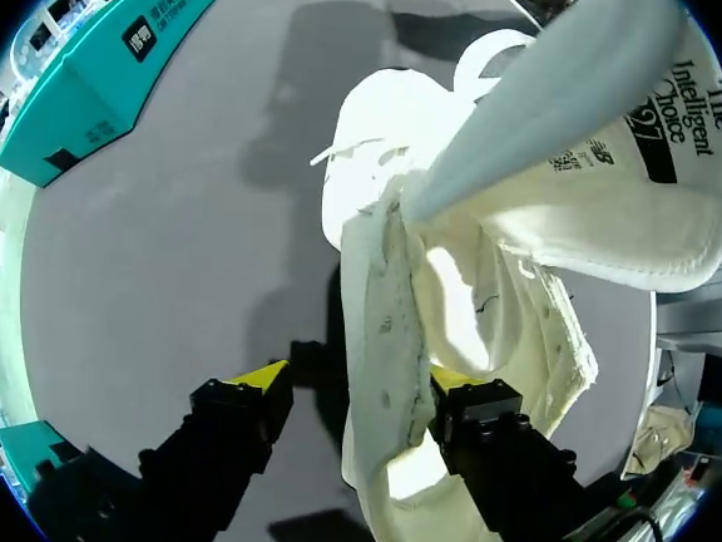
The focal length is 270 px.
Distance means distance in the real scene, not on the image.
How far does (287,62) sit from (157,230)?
0.199 m

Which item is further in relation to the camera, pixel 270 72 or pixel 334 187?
pixel 270 72

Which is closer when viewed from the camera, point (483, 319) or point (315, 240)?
point (483, 319)

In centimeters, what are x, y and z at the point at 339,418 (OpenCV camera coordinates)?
(-1.5, 9.7, 15.5)

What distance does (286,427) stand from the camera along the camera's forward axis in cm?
15.3

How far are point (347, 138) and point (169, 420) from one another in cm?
26.3

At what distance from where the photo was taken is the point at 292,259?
0.169m

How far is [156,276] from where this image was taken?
6.43 inches

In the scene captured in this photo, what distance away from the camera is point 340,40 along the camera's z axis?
0.669ft

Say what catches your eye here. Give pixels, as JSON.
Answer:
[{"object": "shoe", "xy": [389, 284]}, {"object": "tongue", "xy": [589, 182]}]

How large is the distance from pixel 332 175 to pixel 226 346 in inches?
5.46

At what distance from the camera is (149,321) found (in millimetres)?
158

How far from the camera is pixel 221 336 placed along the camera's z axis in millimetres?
160

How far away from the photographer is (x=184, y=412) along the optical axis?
0.490ft

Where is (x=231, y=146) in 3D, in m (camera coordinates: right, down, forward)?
(-0.106, -0.101, 0.180)

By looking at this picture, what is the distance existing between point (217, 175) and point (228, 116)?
6.3 cm

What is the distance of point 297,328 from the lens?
163mm

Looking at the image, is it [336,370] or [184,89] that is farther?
[184,89]
